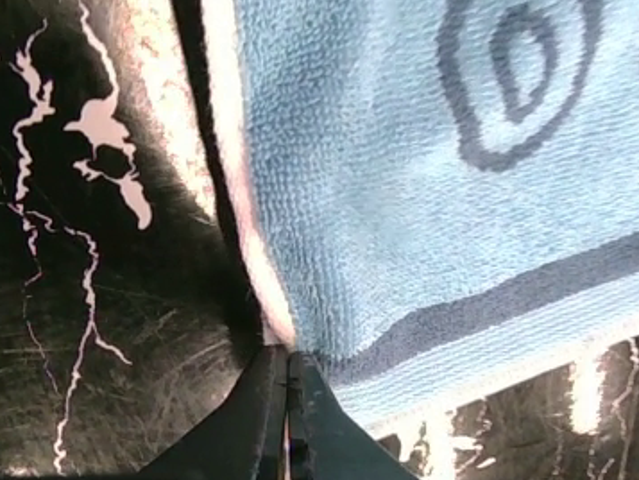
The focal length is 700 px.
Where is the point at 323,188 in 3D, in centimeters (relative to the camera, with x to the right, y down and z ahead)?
(0.1, -1.0, 13.6)

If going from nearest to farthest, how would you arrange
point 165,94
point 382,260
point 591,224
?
point 165,94
point 382,260
point 591,224

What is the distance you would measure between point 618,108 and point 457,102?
4.2 cm

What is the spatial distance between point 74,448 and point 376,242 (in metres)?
0.081

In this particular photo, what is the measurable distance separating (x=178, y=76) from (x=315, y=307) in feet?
0.175

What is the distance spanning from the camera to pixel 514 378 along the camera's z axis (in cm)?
17.6

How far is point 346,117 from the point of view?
13.3cm

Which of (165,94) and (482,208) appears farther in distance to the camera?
(482,208)

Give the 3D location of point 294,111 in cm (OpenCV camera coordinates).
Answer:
(-0.5, -2.3, 12.9)

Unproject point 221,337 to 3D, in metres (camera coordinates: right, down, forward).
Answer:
(-0.022, 0.022, 0.154)

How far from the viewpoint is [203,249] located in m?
0.143

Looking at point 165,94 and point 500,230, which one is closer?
point 165,94

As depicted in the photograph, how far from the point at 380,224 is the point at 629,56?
65mm

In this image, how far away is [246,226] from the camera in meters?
0.136

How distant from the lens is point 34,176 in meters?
0.123

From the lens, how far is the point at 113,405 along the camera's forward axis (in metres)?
0.150

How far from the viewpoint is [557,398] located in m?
0.214

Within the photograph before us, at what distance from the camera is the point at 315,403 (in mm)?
106

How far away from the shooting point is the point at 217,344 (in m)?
0.155

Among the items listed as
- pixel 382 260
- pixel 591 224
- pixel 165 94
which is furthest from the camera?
pixel 591 224

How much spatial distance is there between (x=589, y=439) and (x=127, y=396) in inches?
6.25

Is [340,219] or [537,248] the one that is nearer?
[340,219]
